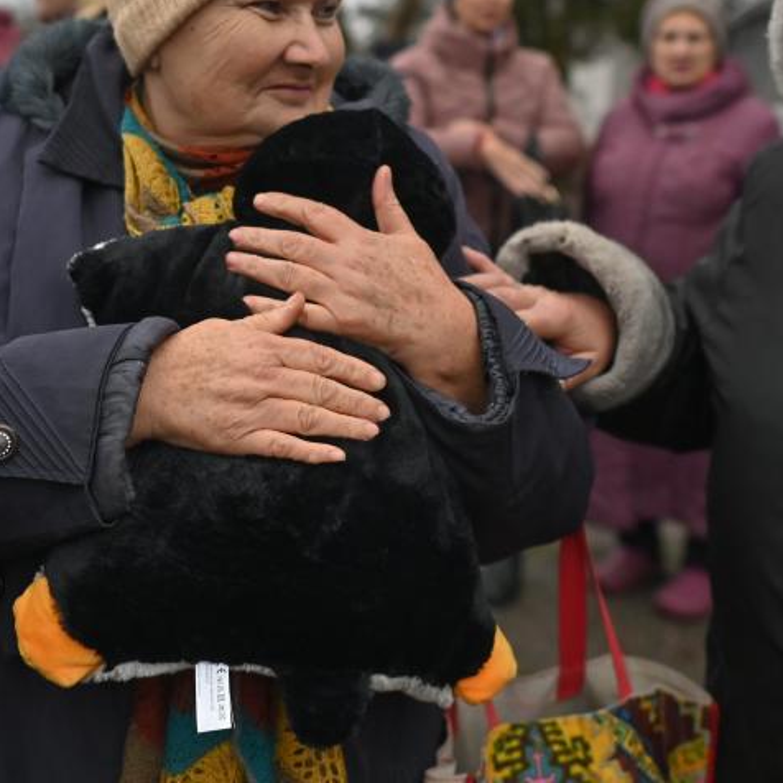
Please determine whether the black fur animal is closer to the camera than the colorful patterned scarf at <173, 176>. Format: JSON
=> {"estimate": true}
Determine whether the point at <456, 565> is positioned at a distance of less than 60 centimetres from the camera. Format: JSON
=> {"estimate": false}
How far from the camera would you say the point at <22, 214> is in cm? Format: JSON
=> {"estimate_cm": 106.7}
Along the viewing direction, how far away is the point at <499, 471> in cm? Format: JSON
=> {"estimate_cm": 101.7}
